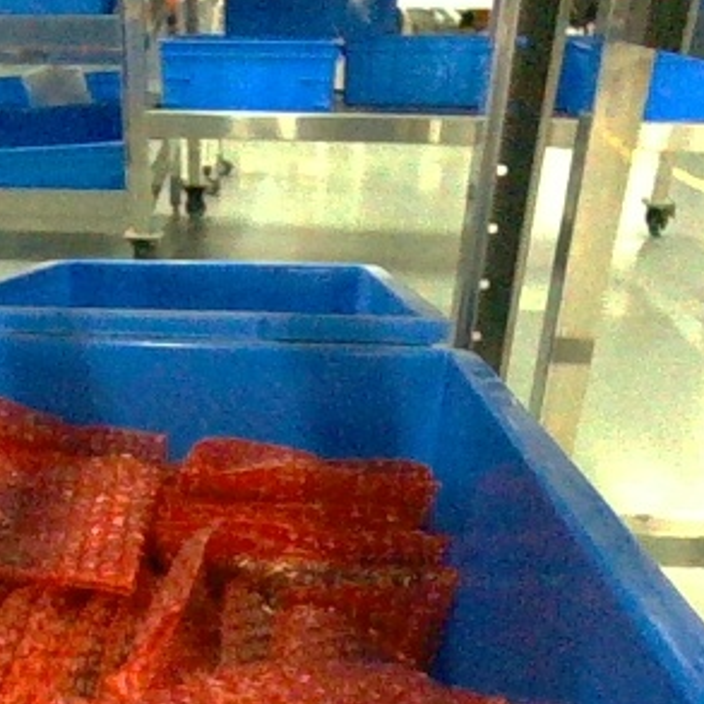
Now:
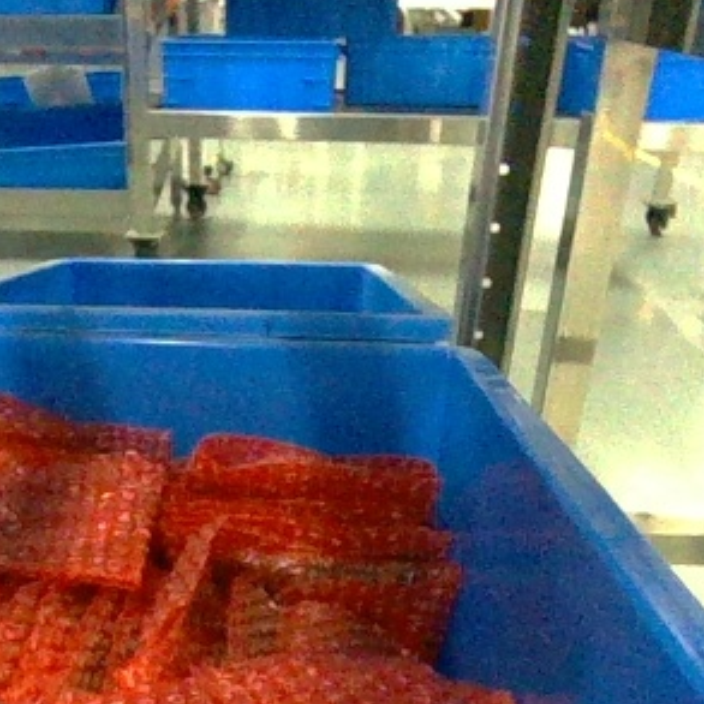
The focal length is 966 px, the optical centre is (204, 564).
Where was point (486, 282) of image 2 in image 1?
[484, 283]
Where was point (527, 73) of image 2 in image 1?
[525, 72]
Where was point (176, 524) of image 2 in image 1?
[171, 528]
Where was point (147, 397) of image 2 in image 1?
[142, 400]
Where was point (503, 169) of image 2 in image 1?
[501, 169]
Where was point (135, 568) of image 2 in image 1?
[129, 572]
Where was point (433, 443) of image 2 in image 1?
[430, 446]
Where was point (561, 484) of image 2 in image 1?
[556, 489]
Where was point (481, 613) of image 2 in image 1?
[477, 619]
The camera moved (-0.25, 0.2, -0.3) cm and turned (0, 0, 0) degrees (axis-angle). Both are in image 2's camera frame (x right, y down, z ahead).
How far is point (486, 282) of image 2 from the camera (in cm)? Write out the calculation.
In image 1: (484, 283)
Lens distortion: small
Without the rotation = (484, 283) rotated by (0, 0, 0) degrees = (484, 283)
Shift in x = 484 - 486 = -2 px, too small to triangulate
Depth ~ 81.8 cm
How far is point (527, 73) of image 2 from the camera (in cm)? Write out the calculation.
In image 1: (525, 72)
Lens distortion: small
Without the rotation = (525, 72) rotated by (0, 0, 0) degrees = (525, 72)
Shift in x = 525 - 527 = -2 px, too small to triangulate
Depth ~ 73.8 cm
